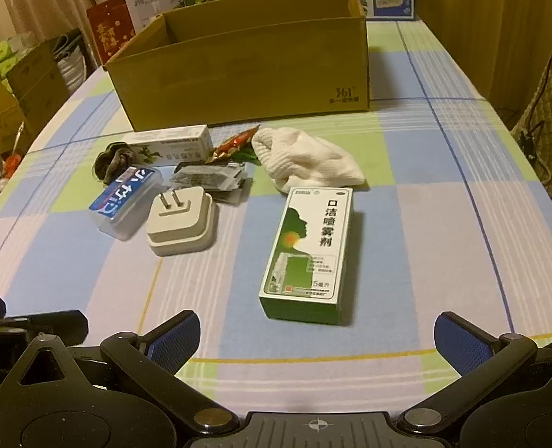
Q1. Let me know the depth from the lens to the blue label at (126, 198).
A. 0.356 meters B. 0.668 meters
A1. A

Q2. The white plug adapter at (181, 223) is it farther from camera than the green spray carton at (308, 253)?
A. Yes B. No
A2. A

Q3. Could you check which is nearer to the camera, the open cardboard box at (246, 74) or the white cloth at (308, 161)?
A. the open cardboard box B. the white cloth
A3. B

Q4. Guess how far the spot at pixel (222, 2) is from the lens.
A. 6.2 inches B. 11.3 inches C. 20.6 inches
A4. C

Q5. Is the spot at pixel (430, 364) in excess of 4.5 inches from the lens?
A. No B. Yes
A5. B

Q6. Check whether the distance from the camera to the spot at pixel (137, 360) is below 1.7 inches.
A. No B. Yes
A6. A

